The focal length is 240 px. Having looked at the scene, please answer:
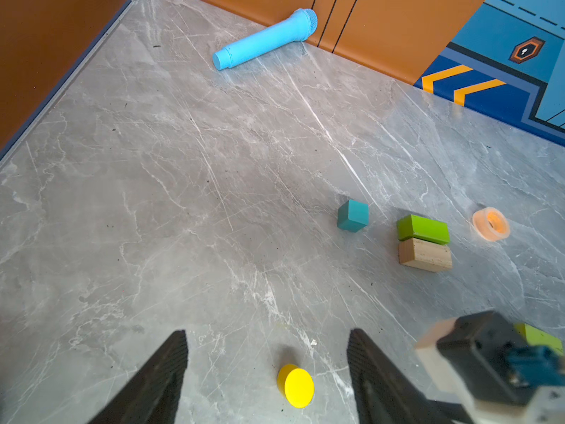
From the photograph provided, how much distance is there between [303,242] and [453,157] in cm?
36.3

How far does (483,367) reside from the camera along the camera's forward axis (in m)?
0.128

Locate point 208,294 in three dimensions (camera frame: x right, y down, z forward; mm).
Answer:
(-85, 88, 270)

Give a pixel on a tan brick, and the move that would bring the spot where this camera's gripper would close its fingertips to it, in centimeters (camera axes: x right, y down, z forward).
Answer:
(424, 255), offset (19.8, 0.5, 24.0)

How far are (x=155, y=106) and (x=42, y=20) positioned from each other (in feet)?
0.597

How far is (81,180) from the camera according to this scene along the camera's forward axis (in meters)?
0.275

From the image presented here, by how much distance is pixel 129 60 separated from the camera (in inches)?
14.02

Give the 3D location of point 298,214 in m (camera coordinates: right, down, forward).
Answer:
(0.021, 0.003, 0.339)

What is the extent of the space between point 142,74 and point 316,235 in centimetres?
35.1

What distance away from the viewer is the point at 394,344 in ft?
1.014

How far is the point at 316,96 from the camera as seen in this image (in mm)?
439

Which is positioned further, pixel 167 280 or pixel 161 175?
pixel 161 175

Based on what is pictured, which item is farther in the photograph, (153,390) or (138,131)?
(138,131)

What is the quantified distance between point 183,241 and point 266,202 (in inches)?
4.62

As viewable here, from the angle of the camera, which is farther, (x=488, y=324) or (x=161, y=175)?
(x=161, y=175)

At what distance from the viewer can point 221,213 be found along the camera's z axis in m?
0.308

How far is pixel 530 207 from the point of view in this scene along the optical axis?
48.1cm

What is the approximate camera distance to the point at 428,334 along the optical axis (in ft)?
0.517
